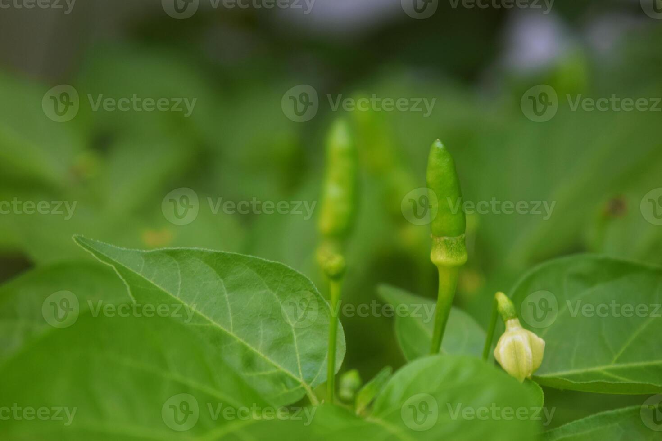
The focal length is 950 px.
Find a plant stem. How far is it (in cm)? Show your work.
Position in the image: (333, 337)
Edge pixels: (329, 402), (336, 280)
Size in the image = sqrt((336 - 329)^2 + (402 - 280)^2) = 122 px
Physical size ≈ 1.8 cm
Depth = focal length * physical size / size in the image = 950 * 1.8 / 122 = 14.0 cm
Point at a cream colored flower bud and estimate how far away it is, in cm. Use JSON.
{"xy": [519, 350], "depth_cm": 14.4}
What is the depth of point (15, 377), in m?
0.120
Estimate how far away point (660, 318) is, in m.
0.153
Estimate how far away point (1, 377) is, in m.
0.120
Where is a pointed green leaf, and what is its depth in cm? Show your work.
Position in the image: (238, 311)
Edge pixels: (77, 236), (339, 367)
Size in the image = sqrt((339 - 77)^2 + (367 - 236)^2) = 293 px
Physical size ≈ 4.5 cm
Depth = focal length * physical size / size in the image = 950 * 4.5 / 293 = 14.6 cm
